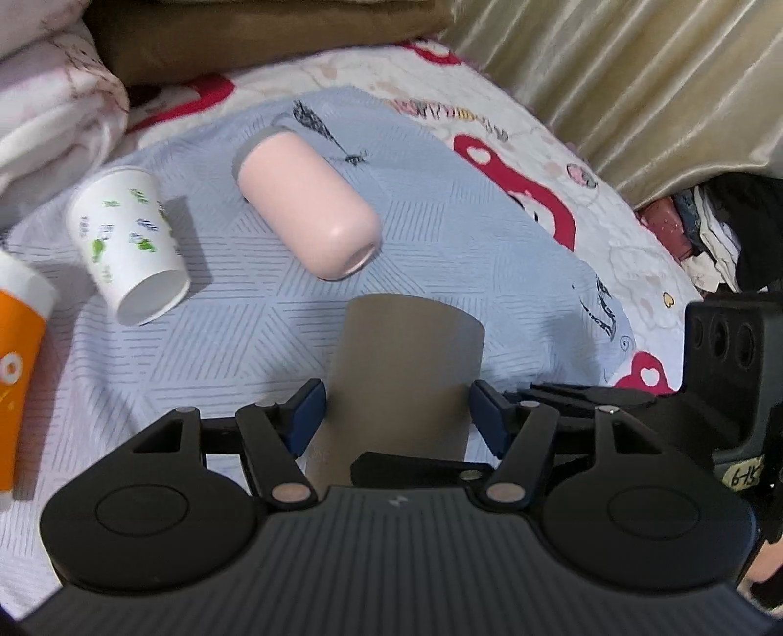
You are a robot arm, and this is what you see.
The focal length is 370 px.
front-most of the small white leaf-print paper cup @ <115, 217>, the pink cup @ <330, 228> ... the small white leaf-print paper cup
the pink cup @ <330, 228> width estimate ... 6 cm
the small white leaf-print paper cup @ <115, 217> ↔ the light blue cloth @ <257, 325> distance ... 11 cm
